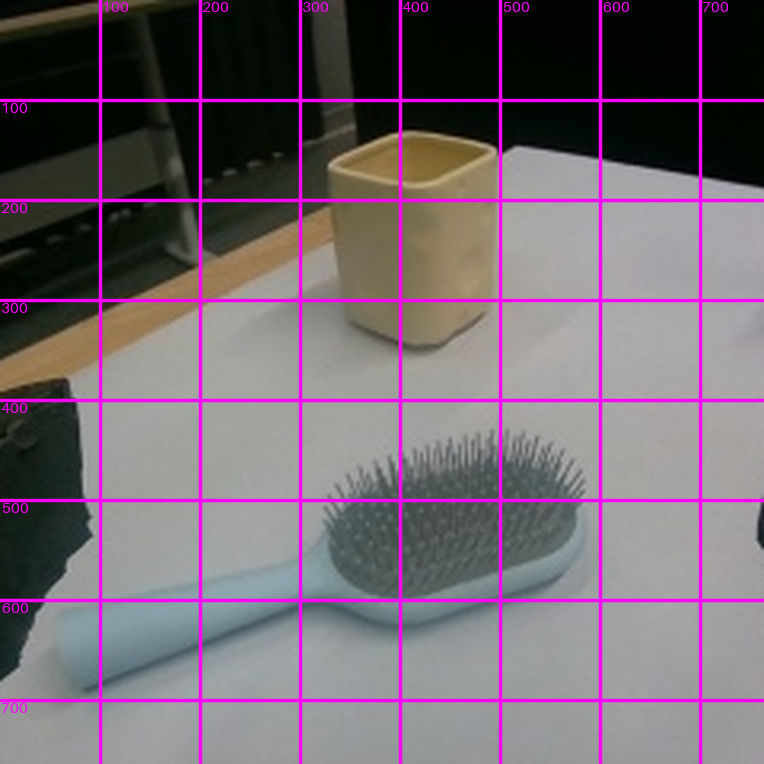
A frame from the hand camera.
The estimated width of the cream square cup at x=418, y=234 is 10.1 cm.
